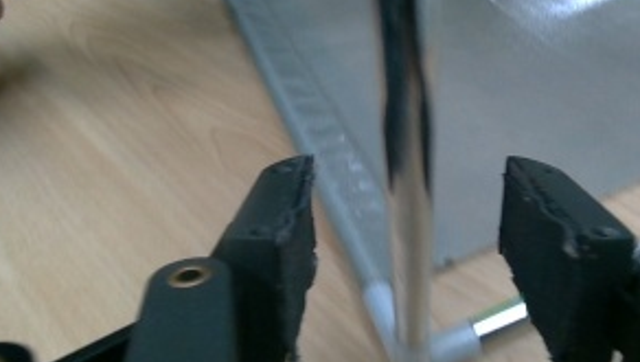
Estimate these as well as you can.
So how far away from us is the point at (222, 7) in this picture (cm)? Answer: 34.0 centimetres
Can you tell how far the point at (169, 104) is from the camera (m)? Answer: 0.271 metres
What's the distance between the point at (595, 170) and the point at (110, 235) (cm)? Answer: 21.2 centimetres
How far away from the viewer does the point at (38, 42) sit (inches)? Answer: 13.2 inches
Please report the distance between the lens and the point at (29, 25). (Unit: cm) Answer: 35.5 centimetres
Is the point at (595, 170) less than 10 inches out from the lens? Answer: Yes
